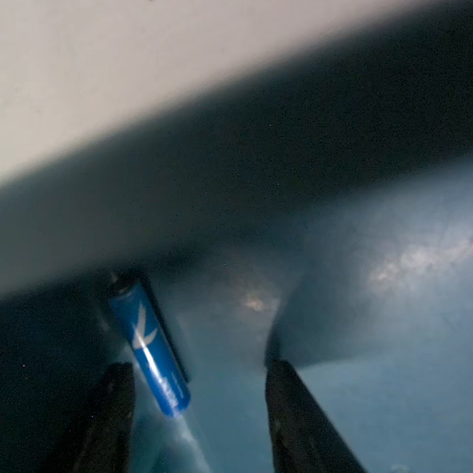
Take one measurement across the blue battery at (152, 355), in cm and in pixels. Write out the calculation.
Actual size ~ 4.5 cm
Opposite edges: (119, 277), (178, 414)
Size in the image = sqrt((178 - 119)**2 + (414 - 277)**2) = 149 px
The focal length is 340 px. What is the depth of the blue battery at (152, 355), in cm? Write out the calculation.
Depth = focal length * actual size / size in the image = 340 * 4.5 / 149 = 10.3 cm
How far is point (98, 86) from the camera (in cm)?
8.3
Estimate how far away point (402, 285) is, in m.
0.083
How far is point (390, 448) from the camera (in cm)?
10.3
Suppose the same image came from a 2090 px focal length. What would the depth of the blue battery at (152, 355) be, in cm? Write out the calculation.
Depth = focal length * actual size / size in the image = 2090 * 4.5 / 149 = 63.1 cm
